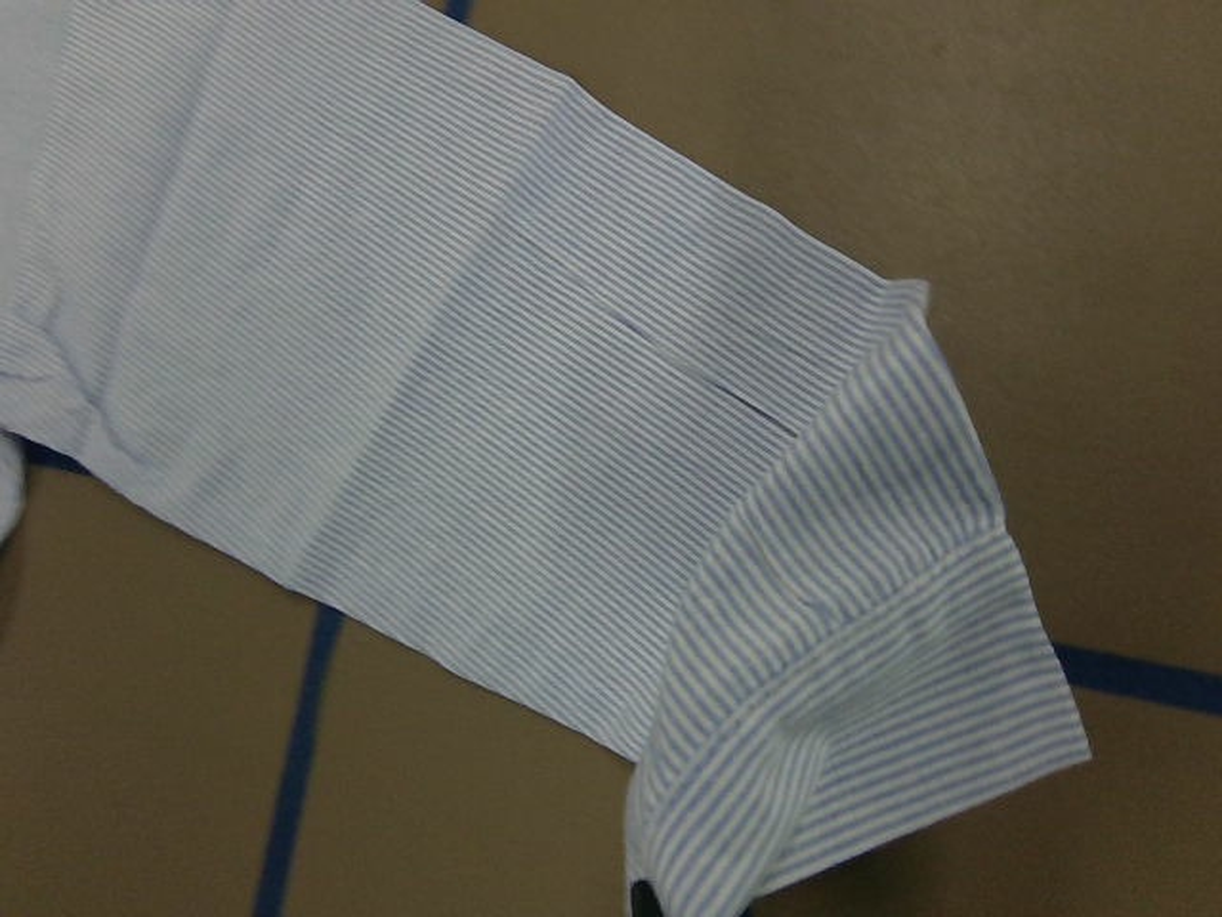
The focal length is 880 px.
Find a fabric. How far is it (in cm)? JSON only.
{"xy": [367, 304], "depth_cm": 28.8}
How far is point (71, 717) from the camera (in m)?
0.29
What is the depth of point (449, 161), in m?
0.29
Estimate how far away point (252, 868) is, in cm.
27.1
